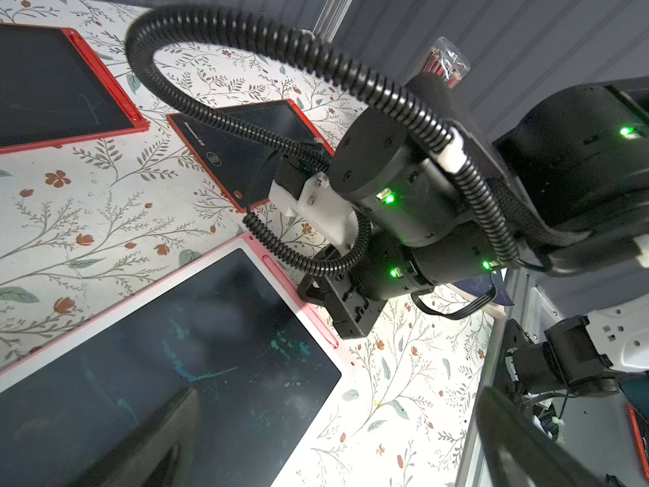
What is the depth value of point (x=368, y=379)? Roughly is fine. ~32 centimeters
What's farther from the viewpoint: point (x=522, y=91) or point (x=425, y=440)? point (x=522, y=91)
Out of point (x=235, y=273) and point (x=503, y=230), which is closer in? point (x=503, y=230)
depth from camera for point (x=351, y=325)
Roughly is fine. ~22 centimeters
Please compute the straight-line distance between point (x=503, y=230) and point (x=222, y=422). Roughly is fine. ~23 centimeters
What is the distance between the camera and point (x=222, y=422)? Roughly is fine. ~23 centimeters
